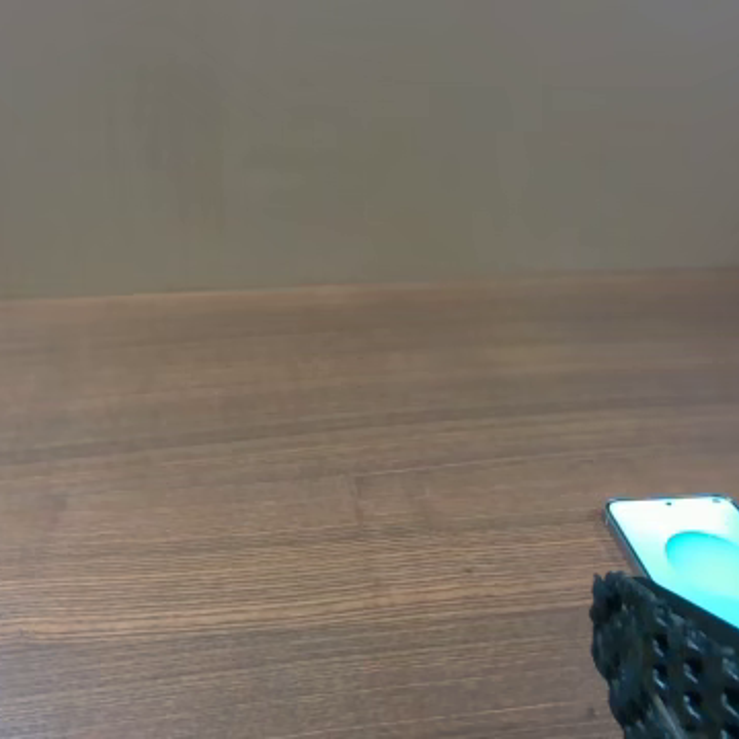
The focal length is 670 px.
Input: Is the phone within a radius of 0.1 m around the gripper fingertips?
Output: No
